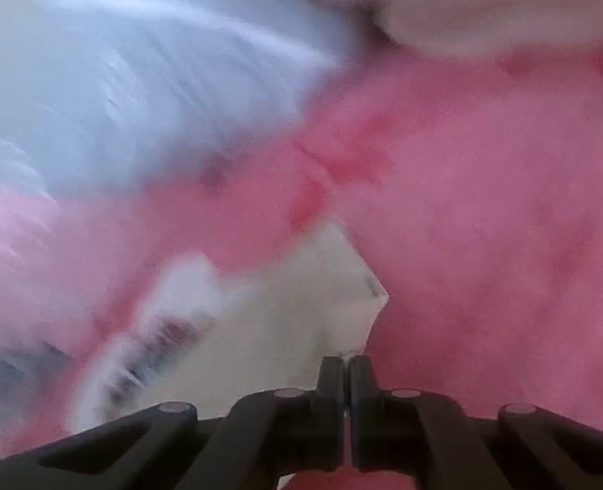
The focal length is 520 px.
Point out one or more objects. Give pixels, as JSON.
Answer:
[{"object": "trouser hem", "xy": [319, 298]}]

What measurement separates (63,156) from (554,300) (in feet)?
1.198

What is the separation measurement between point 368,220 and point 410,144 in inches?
2.21

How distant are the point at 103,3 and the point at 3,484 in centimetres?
39.6

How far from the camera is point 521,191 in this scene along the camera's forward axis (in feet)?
0.658

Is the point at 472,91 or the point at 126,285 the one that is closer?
the point at 472,91

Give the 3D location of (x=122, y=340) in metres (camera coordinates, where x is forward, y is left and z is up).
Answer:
(0.437, 0.157, -0.082)

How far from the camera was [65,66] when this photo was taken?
14.63 inches

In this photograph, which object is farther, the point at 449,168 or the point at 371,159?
the point at 371,159

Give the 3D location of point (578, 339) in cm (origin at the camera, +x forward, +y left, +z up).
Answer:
(13.9, -8.2, -2.8)

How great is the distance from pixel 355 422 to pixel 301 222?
246 millimetres

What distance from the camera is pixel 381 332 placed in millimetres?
210

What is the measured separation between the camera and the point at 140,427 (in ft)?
0.261

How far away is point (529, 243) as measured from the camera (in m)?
0.179

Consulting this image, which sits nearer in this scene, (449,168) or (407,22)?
(449,168)

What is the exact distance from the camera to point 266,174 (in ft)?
1.400

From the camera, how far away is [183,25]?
38.0cm

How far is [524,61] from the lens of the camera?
0.262 m
